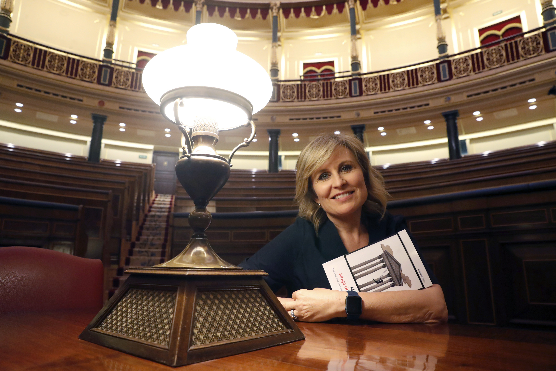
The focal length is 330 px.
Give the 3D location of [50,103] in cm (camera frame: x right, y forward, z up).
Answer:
(-541, 779, 194)

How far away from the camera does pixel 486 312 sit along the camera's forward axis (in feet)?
5.42

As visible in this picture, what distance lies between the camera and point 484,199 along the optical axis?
5.88 feet

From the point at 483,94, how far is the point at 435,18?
342 centimetres

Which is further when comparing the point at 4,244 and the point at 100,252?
the point at 100,252

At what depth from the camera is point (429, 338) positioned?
1.99 ft

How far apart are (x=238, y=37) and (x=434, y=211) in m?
10.6

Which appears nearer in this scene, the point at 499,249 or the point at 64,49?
the point at 499,249

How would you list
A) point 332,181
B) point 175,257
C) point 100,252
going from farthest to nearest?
1. point 100,252
2. point 332,181
3. point 175,257

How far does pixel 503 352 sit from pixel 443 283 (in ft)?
4.78

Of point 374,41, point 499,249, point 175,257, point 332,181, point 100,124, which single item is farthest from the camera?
point 374,41

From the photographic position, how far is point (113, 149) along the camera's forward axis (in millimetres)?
10375

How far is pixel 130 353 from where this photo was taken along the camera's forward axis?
45cm

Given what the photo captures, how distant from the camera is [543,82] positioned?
21.7 feet

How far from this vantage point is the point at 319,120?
851 cm

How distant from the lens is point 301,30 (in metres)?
10.6

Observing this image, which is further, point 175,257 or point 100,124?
point 100,124

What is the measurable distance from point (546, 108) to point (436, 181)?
612 cm

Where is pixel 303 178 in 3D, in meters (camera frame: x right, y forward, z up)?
(0.09, 1.16, 0.03)

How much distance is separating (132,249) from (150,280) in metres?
3.66

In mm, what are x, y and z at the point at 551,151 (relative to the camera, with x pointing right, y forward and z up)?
(3926, 4695, 491)

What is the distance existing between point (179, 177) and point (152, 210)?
5243 millimetres

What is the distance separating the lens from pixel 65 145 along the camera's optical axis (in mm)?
9906
